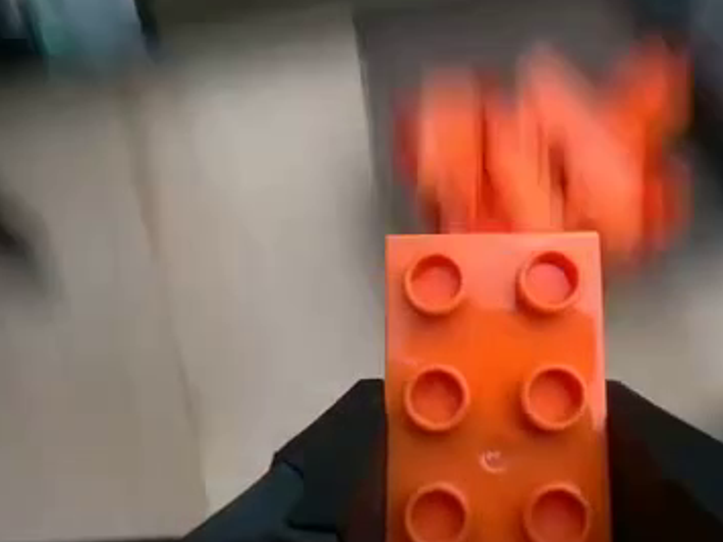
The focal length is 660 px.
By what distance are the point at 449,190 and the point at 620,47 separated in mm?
167

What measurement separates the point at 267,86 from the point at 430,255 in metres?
0.288

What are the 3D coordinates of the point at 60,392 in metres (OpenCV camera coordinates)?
(-0.124, 0.051, 0.286)

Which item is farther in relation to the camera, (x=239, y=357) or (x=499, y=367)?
(x=239, y=357)

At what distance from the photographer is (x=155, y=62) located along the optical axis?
0.360 metres

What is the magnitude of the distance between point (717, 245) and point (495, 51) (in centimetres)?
15.4

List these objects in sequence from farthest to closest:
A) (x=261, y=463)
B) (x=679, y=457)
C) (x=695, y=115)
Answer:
(x=695, y=115) > (x=261, y=463) > (x=679, y=457)

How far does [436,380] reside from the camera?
88 millimetres

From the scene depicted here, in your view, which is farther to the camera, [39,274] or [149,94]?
[149,94]

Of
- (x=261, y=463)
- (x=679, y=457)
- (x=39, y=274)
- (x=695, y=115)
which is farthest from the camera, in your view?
(x=695, y=115)

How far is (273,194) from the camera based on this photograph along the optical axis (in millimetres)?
329

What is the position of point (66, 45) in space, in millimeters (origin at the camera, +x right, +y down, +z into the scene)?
(-149, -115, 357)

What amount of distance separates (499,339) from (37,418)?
0.250 m

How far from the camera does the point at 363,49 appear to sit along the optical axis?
353 mm

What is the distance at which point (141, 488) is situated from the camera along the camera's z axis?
0.886 feet

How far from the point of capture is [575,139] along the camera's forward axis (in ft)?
0.907

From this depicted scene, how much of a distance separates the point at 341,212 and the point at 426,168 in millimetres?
76

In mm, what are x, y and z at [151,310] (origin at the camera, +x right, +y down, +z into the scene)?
(-91, 18, 302)

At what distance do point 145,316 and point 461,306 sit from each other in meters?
0.237

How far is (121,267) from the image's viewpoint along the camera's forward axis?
0.310 metres

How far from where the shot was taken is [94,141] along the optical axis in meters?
0.338

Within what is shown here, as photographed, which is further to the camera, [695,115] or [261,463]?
[695,115]

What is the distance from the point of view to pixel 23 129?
34.1cm
